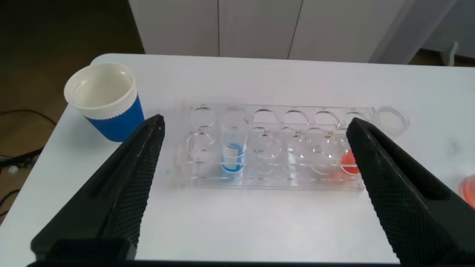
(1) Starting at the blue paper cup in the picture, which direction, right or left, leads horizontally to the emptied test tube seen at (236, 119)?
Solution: right
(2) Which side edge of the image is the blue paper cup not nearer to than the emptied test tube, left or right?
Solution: right
